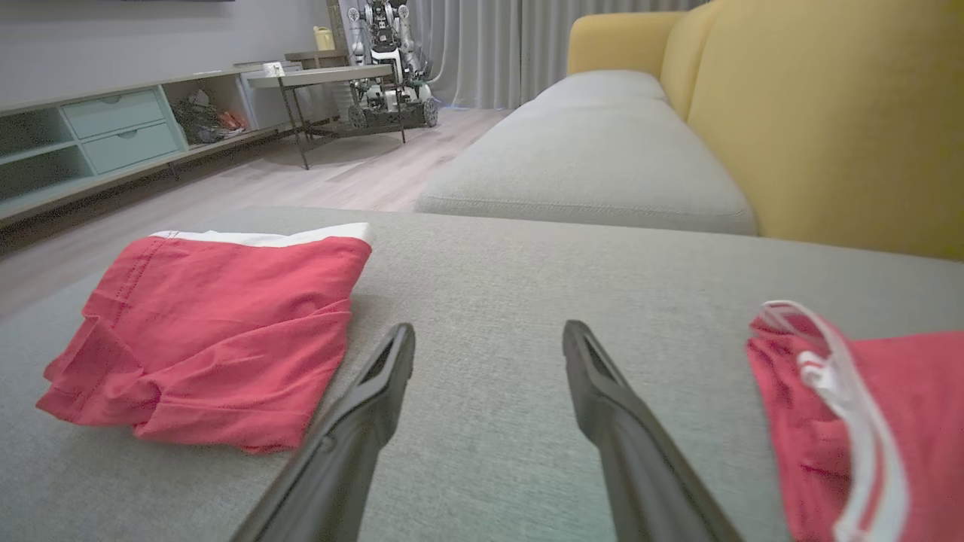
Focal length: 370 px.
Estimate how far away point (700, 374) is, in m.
0.21
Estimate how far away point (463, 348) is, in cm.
24.1
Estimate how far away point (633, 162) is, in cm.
64.3
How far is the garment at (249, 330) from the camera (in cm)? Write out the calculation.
Real size ≈ 16.0 cm
Endpoints: (83, 309), (347, 343)
Apparent size = √((347 - 83)² + (343 - 309)²) = 266 px
Depth = focal length · real size / apparent size = 370 · 16.0 / 266 = 22.3 cm
